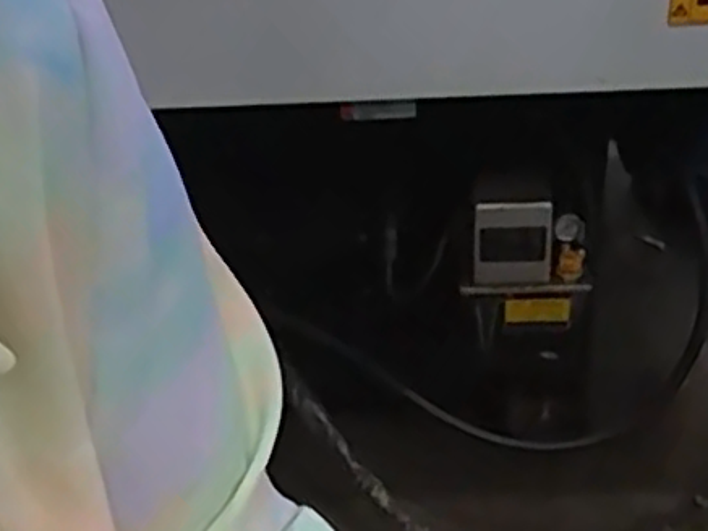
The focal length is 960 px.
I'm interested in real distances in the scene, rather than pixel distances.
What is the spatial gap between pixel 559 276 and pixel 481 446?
1.007 ft

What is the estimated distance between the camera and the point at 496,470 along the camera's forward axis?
5.243 feet

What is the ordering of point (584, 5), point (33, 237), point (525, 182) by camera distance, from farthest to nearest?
point (525, 182), point (584, 5), point (33, 237)

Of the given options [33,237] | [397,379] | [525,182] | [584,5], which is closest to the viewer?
[33,237]

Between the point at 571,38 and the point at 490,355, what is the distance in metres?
0.621

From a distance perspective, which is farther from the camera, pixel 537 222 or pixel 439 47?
pixel 537 222

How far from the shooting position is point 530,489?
1605 mm

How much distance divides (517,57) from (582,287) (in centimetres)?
48.4

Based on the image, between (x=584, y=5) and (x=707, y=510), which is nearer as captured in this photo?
(x=584, y=5)

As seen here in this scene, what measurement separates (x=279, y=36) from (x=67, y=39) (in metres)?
1.028

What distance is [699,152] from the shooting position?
1601 mm

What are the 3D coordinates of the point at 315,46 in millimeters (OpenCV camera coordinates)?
(-49, -275, 1201)

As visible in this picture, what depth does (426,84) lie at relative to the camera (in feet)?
4.027

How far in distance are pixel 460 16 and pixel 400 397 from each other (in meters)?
0.705

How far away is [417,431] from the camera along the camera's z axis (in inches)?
63.54

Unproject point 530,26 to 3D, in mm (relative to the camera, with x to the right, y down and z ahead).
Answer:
(213, -288, 1162)

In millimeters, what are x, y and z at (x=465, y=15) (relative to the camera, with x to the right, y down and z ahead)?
(133, -298, 1146)

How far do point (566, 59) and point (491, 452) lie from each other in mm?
690

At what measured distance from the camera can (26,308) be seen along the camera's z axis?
19.6 centimetres

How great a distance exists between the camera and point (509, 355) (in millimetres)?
1626

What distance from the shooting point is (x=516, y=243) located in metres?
1.510

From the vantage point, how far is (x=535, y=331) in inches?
62.57
